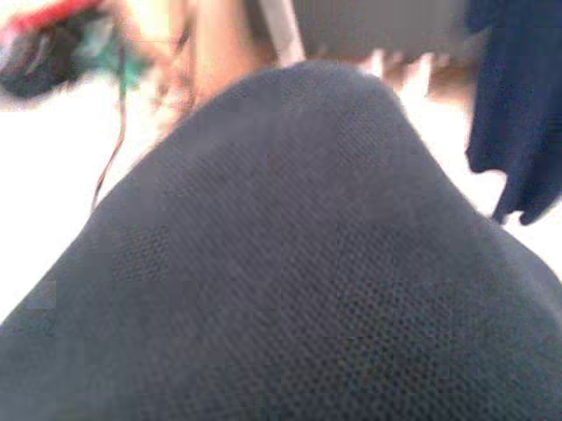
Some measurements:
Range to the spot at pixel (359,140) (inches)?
Estimated at 2.4 in.
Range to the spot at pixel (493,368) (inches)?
Estimated at 2.1 in.
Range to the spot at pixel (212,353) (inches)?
Estimated at 2.3 in.
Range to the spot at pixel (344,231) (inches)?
Estimated at 2.3 in.
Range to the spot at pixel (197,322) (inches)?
Estimated at 2.4 in.
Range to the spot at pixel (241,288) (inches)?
Estimated at 2.3 in.
